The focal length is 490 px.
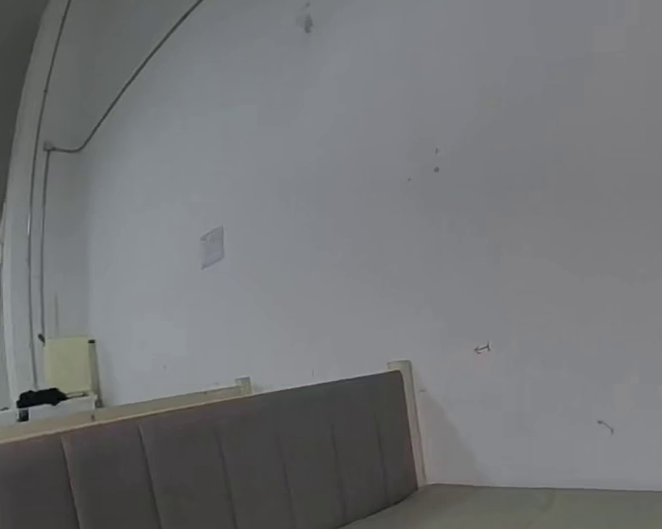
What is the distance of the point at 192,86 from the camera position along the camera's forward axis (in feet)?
9.29

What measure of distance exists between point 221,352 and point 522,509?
1.67 metres

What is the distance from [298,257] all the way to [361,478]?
3.048ft

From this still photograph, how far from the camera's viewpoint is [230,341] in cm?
225.3

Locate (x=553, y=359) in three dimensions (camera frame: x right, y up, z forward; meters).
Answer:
(0.557, -0.231, 1.126)

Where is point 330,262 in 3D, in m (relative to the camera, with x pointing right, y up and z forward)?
(-0.004, 0.007, 1.767)

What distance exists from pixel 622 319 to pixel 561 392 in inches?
9.85

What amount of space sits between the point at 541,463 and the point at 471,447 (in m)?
0.23

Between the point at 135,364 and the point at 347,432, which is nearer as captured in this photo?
the point at 347,432

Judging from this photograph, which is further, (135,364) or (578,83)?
(135,364)

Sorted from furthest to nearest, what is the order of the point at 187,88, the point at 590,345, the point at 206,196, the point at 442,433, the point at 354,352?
the point at 187,88 → the point at 206,196 → the point at 354,352 → the point at 442,433 → the point at 590,345

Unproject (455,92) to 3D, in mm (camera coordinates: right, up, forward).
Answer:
(345, 538, 1435)

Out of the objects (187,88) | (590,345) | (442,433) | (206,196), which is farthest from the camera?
(187,88)

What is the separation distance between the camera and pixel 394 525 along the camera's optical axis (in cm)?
102.4

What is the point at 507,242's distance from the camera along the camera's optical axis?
1258 mm

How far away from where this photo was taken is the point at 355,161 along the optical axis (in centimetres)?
171.9

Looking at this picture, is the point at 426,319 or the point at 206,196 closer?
the point at 426,319

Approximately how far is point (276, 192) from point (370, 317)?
0.74 m

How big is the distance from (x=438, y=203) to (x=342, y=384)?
602 millimetres

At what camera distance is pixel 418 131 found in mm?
1523

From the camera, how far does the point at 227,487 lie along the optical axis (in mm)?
958

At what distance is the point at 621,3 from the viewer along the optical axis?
1.07 m

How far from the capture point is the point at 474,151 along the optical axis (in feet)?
4.47
